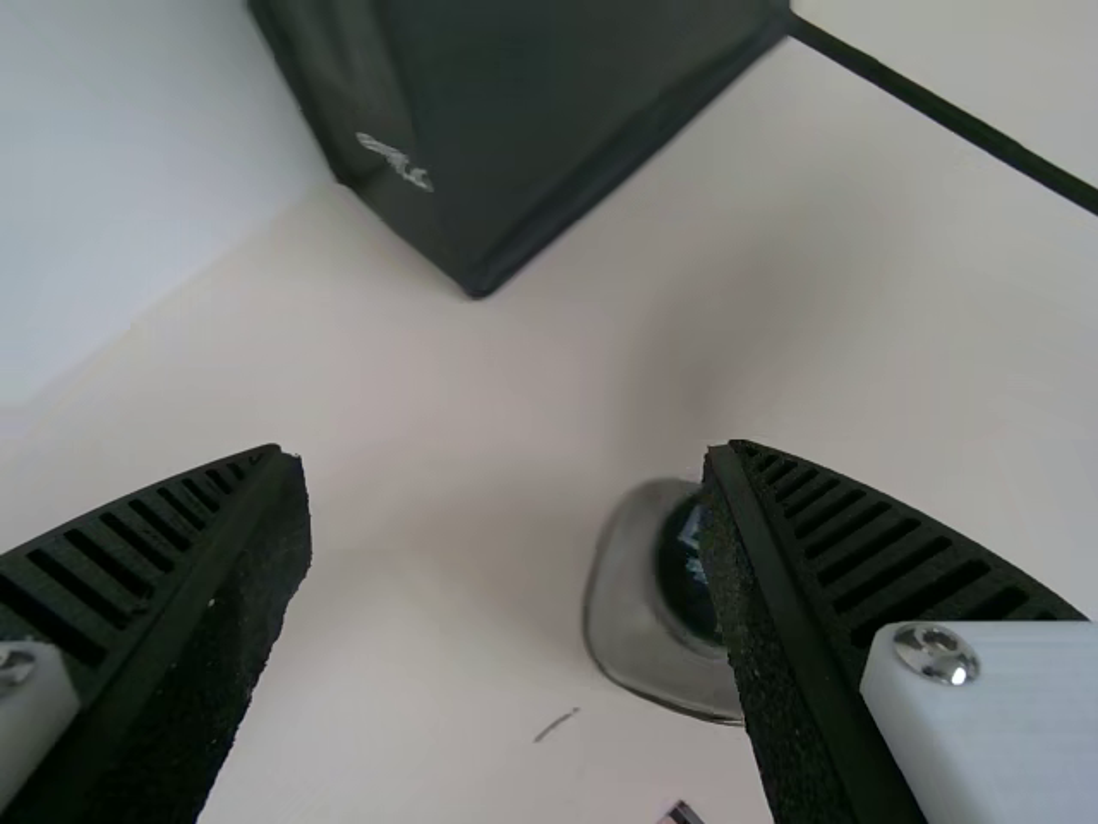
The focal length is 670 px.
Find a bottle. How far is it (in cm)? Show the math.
Location: (628, 622)
Edges: (628, 493), (668, 707)
Size in pixels = sqrt((668 - 628)^2 + (707 - 493)^2) = 218 px
Physical size: about 9.6 cm
Depth = focal length * physical size / size in pixels = 670 * 9.6 / 218 = 29.5 cm
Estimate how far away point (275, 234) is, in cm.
38.9
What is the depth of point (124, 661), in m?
0.071
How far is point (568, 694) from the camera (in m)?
0.292
